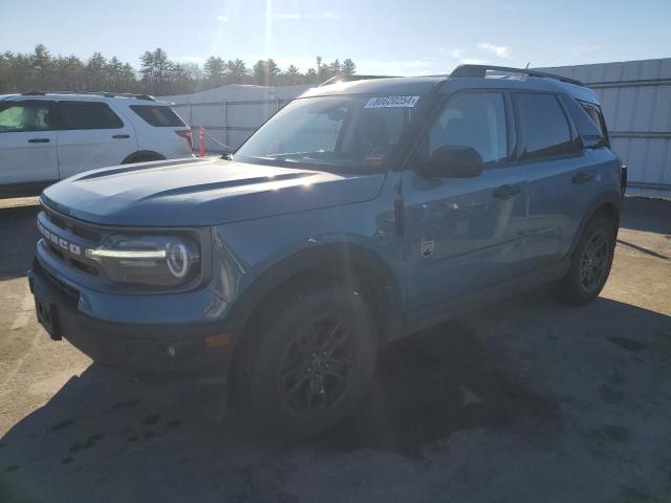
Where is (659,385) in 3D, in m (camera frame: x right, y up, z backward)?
(2.13, -0.88, -3.48)

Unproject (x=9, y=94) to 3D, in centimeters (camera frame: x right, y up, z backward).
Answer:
(-502, 242, -818)

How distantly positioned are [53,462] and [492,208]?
2.85 metres

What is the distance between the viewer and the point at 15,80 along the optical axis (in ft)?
173

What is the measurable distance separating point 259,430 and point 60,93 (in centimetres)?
798

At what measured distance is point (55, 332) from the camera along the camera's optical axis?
262 centimetres

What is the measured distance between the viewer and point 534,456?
2709mm

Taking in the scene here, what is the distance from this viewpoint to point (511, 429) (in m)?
2.93

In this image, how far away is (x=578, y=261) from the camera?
183 inches

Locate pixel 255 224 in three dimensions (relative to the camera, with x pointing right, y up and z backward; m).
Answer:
(-0.36, 0.12, -2.40)

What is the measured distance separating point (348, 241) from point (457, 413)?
1.24 metres

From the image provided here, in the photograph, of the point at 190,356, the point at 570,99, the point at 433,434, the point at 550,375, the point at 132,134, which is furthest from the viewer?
the point at 132,134

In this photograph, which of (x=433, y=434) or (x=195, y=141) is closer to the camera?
(x=433, y=434)

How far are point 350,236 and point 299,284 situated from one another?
1.18 ft

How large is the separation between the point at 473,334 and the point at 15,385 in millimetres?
3237

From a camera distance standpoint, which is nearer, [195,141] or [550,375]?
[550,375]

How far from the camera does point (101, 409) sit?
307cm

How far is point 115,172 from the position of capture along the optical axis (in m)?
3.35

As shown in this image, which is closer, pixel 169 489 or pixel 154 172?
pixel 169 489

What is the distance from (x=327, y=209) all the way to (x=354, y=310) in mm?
561

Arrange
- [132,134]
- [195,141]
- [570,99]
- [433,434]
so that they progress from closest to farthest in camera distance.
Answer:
[433,434], [570,99], [132,134], [195,141]

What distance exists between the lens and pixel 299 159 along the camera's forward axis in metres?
3.48

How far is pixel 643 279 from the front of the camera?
5.87m
